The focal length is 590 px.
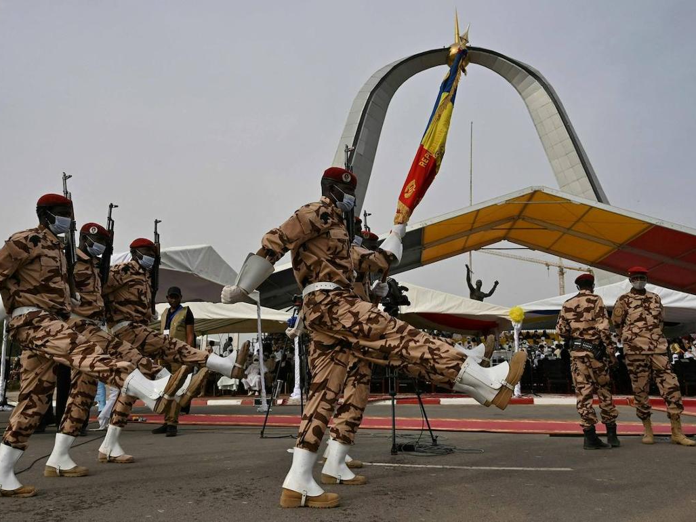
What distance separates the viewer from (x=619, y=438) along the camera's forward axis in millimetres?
6588

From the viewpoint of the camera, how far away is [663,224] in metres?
13.4

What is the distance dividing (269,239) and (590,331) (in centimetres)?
399

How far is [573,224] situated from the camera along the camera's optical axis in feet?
51.5

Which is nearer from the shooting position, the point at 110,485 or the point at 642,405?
the point at 110,485

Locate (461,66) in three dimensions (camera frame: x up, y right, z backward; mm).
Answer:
(3203, 1879, -9731)

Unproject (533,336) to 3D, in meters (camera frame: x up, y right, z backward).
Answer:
(-2.93, 7.18, -22.88)

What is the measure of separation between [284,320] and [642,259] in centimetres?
1017

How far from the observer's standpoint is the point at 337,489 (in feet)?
12.0

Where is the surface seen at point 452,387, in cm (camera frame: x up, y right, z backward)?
(-67, 55, -310)

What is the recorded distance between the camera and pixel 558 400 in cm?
1404

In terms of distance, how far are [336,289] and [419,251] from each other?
46.5 ft

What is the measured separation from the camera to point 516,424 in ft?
26.6

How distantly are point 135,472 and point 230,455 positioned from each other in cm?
100

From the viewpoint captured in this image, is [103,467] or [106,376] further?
[103,467]

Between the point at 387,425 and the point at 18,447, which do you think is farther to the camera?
the point at 387,425

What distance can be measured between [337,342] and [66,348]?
5.29 feet

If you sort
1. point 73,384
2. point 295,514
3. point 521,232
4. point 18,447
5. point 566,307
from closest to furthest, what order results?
point 295,514
point 18,447
point 73,384
point 566,307
point 521,232

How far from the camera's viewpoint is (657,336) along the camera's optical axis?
244 inches

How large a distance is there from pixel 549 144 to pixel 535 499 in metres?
23.4

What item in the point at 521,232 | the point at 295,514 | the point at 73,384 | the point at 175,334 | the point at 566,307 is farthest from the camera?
the point at 521,232

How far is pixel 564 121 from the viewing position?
24063 mm

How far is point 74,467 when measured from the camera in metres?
4.25
